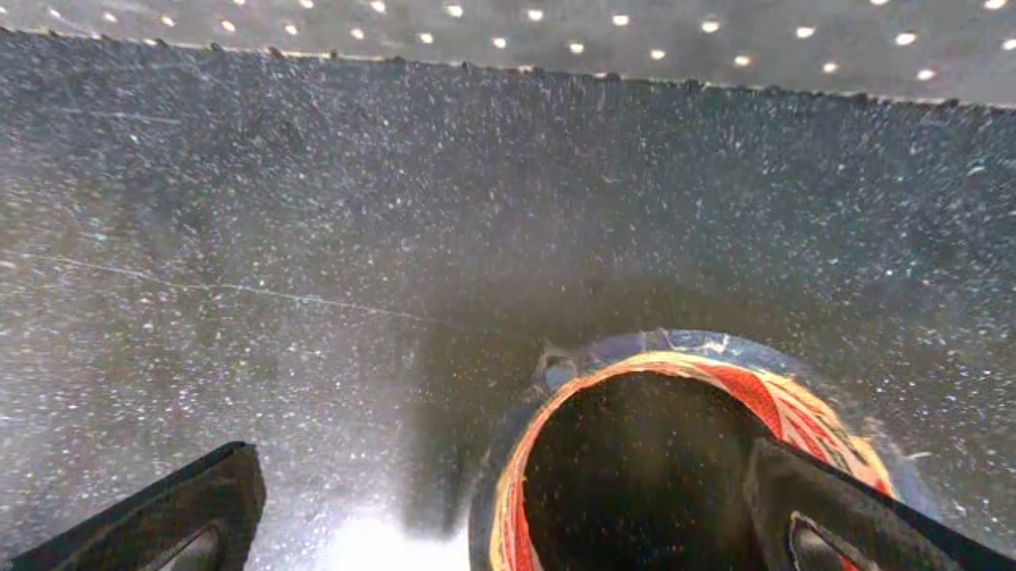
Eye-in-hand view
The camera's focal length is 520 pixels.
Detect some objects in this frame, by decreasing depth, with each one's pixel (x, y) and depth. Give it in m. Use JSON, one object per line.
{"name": "perforated metal sheet", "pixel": [348, 272], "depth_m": 0.183}
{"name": "perforated metal sheet", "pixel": [965, 49], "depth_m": 0.146}

